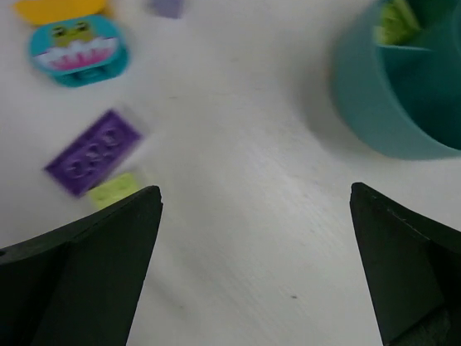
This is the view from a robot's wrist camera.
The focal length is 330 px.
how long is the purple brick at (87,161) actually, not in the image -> 6.1 centimeters
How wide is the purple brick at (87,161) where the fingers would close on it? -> 3.3 centimeters
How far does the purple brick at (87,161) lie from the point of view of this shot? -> 23.4 centimeters
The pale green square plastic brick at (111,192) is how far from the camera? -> 23.7 centimeters
